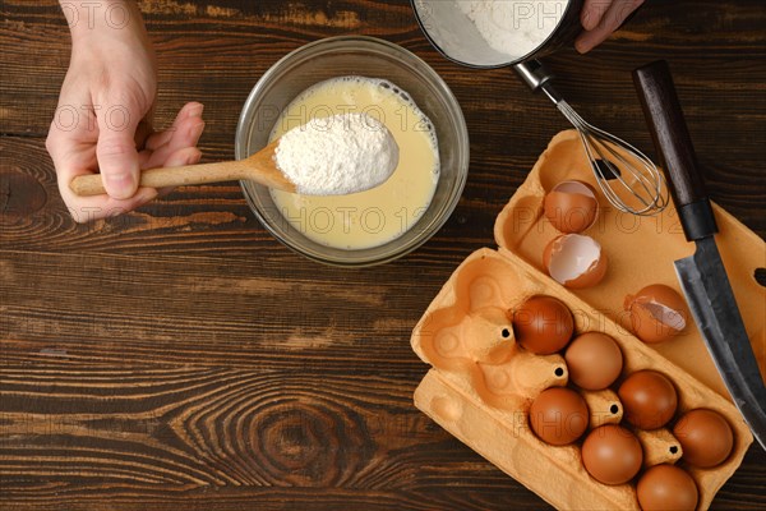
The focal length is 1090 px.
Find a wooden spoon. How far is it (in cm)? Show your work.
Pixel: (202, 175)
Opposite edges: (69, 185), (278, 170)
Apparent size = sqrt((278 - 69)**2 + (185 - 170)**2) = 210 px
Actual size ~ 13.6 cm
Distance = focal length * actual size / apparent size = 1090 * 13.6 / 210 = 70.6 cm
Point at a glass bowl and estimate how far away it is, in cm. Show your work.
Pixel: (368, 67)
Opposite edges: (263, 77), (457, 199)
Apparent size = sqrt((457 - 263)**2 + (199 - 77)**2) = 229 px
Actual size ~ 16.4 cm
Distance = focal length * actual size / apparent size = 1090 * 16.4 / 229 = 78.1 cm
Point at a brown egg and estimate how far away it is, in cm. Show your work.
Pixel: (575, 261)
Opposite edges: (544, 252), (605, 270)
Apparent size = sqrt((605 - 544)**2 + (270 - 252)**2) = 64 px
Actual size ~ 4.6 cm
Distance = focal length * actual size / apparent size = 1090 * 4.6 / 64 = 78.3 cm
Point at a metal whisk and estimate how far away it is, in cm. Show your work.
Pixel: (608, 155)
Opposite edges: (522, 63), (659, 212)
Apparent size = sqrt((659 - 522)**2 + (212 - 63)**2) = 202 px
Actual size ~ 14.8 cm
Distance = focal length * actual size / apparent size = 1090 * 14.8 / 202 = 79.9 cm
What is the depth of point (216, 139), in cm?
82.5
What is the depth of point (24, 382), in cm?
82.5
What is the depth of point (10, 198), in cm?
82.7
